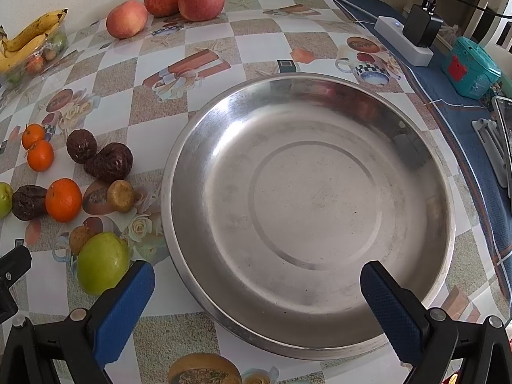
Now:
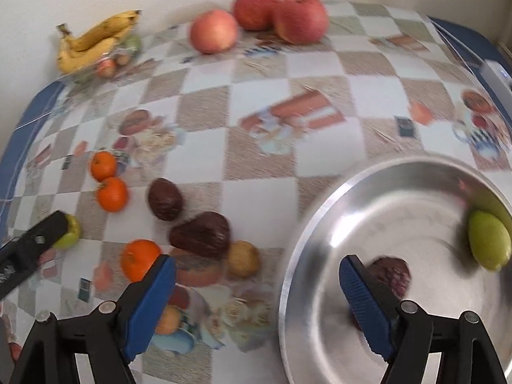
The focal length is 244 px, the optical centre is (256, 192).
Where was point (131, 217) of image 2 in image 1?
[56, 172]
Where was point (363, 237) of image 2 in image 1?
[247, 147]
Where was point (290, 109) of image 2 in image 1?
[185, 66]
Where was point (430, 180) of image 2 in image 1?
[307, 96]
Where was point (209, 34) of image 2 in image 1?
[122, 21]
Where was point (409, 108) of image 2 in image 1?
[291, 52]
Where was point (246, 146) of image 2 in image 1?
[148, 98]
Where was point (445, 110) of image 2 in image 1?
[328, 51]
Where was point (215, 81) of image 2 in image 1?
[125, 57]
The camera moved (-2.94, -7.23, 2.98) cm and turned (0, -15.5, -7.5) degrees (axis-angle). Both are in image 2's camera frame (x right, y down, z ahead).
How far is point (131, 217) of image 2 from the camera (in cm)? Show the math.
Match in image 1: (56, 172)
Lens distortion: too large to triangulate
Depth by eye ≈ 22.5 cm
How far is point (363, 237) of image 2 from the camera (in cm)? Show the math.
Match in image 1: (247, 147)
Lens distortion: too large to triangulate
Depth by eye ≈ 17.6 cm
